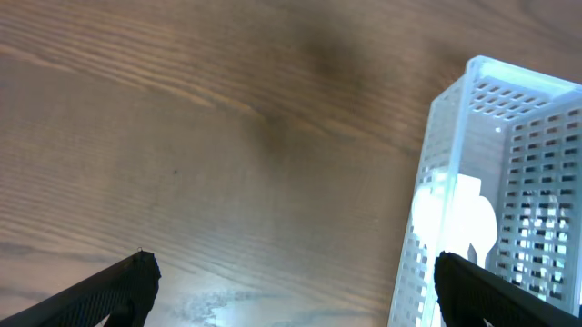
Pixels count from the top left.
Prompt: Tell me how far into the scene the white basket near 504,127 sits, measured from the camera.
Response: 0.361 metres

Prompt: Sideways move to line up with the white basket near 504,127, please.
Response: right 0.260 metres

